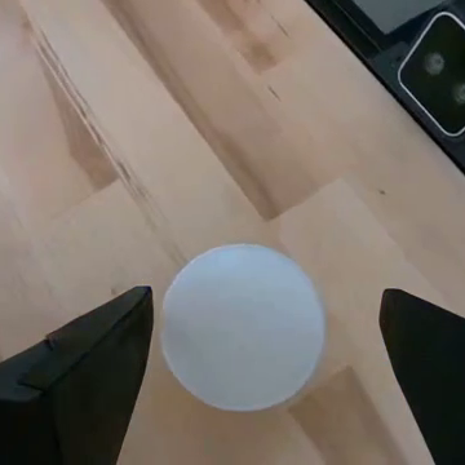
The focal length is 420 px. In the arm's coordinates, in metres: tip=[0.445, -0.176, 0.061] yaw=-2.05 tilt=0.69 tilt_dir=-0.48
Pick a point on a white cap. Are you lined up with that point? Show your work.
White cap: pixel (244, 327)
Where the gripper would land if it went straight down: (275, 309)
Error right in the picture: about -0.009 m
Error up in the picture: about -0.005 m
Picture right, in the arm's axes = (cos(yaw), sin(yaw)) = (cos(-2.05), sin(-2.05)) = (-0.461, -0.887)
Picture up, in the arm's axes = (-sin(yaw), cos(yaw)) = (0.887, -0.461)
Move = error right * picture right + error up * picture up = -0.009 * (-0.461, -0.887) + (-0.005) * (0.887, -0.461) = (0.000, 0.010) m
Target = tip + move = (0.445, -0.176) + (0.000, 0.010) = (0.445, -0.166) m
Distance to move = sqrt(0.000^2 + 0.010^2) = 0.010 m
Lined up (within 0.02 m)? 0.010 < 0.02, so yes
